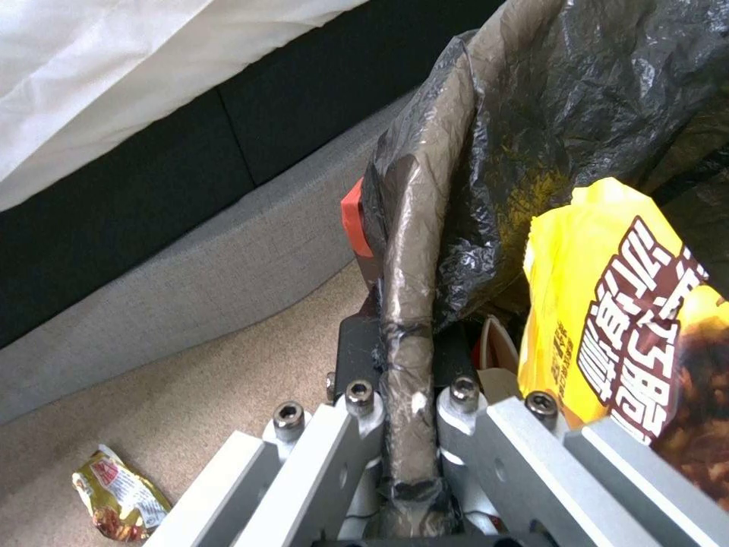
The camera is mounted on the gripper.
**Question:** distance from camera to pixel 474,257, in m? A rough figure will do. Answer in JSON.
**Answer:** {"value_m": 0.12}

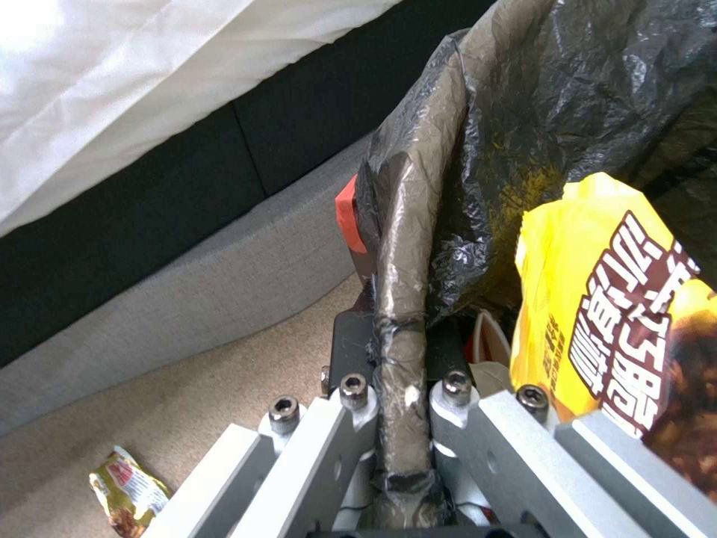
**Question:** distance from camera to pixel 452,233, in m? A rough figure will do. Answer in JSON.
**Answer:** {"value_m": 0.13}

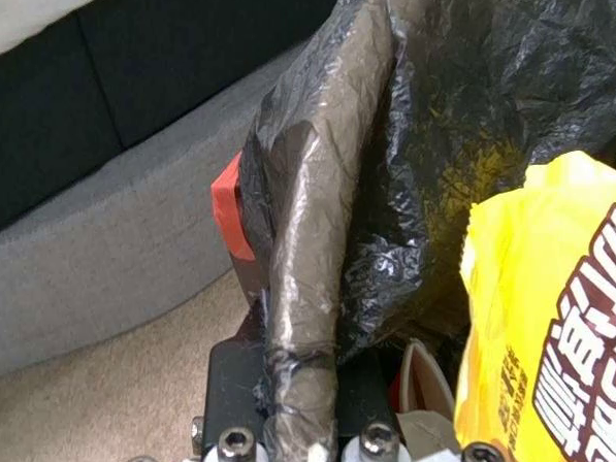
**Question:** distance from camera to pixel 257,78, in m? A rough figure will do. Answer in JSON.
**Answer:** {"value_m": 0.50}

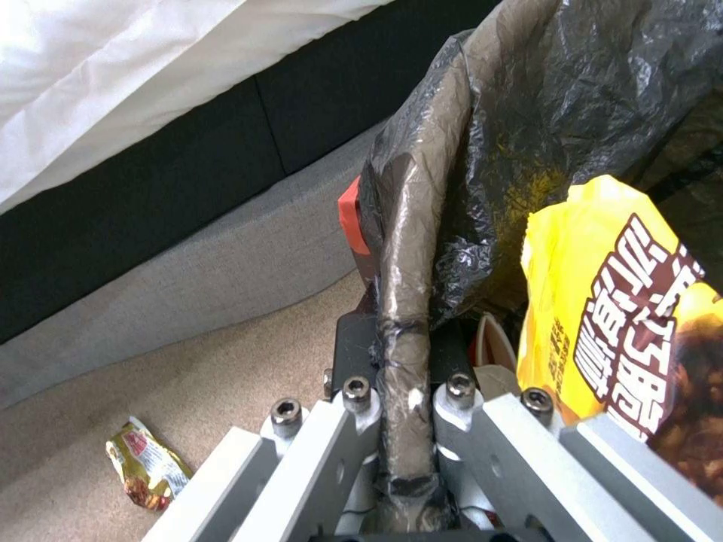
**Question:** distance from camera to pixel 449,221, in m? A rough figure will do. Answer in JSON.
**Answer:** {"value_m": 0.13}

